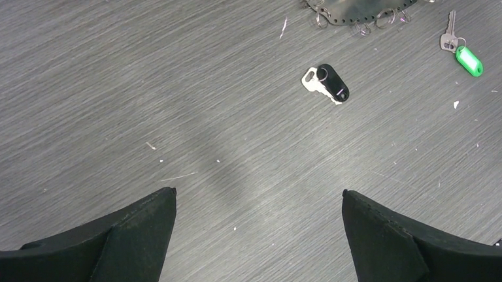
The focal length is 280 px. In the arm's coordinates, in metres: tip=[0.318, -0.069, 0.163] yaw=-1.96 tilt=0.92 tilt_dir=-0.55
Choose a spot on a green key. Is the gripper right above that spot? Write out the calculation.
Green key: pixel (465, 57)
Going straight down, the gripper lands at: (230, 179)
Error right in the picture ≈ 0.295 m
Error up in the picture ≈ 0.151 m
Picture right, in the arm's axes = (cos(yaw), sin(yaw)) = (cos(-1.96), sin(-1.96)) = (-0.379, -0.925)
Picture up, in the arm's axes = (-sin(yaw), cos(yaw)) = (0.925, -0.379)
Move = error right × picture right + error up × picture up = 0.295 × (-0.379, -0.925) + 0.151 × (0.925, -0.379) = (0.028, -0.330) m
Goal = tip + move = (0.318, -0.069) + (0.028, -0.330) = (0.346, -0.399) m
Distance to move = √(0.028² + (-0.330)²) = 0.331 m
Lined up (within 0.02 m)? 0.331 ≥ 0.02, so no
